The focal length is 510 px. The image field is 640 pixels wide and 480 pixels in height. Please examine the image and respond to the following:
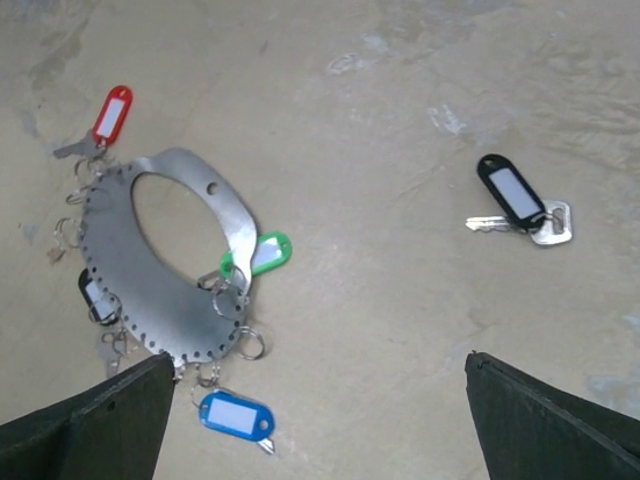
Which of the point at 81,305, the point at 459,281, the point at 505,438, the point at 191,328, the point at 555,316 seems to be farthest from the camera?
the point at 81,305

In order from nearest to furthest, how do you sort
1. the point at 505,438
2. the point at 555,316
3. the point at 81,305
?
the point at 505,438, the point at 555,316, the point at 81,305

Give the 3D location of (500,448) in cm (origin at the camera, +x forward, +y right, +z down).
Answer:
(11.7, 4.3, 4.9)

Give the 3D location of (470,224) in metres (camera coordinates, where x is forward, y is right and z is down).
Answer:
(0.280, 0.084, -0.008)

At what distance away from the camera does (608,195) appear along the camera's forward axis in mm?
259

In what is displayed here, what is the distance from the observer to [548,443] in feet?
0.301

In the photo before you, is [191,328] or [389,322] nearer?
[389,322]

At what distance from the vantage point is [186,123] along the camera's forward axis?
0.362 m

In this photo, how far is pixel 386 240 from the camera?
0.297 metres

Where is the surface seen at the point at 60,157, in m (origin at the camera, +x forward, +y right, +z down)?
(0.400, -0.204, -0.065)

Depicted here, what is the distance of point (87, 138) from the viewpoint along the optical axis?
0.393 metres

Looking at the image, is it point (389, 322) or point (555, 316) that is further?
point (389, 322)

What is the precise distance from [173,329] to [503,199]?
0.721 feet

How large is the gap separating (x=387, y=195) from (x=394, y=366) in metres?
0.099

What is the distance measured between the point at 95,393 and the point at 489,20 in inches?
11.41

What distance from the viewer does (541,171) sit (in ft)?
0.894

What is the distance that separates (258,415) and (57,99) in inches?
11.89

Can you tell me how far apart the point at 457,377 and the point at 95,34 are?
0.375 meters

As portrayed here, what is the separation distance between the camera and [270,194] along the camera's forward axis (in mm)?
329

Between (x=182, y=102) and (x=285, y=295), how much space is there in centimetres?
16.3

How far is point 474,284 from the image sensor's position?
0.275m

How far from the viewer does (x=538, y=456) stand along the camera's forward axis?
0.316 feet
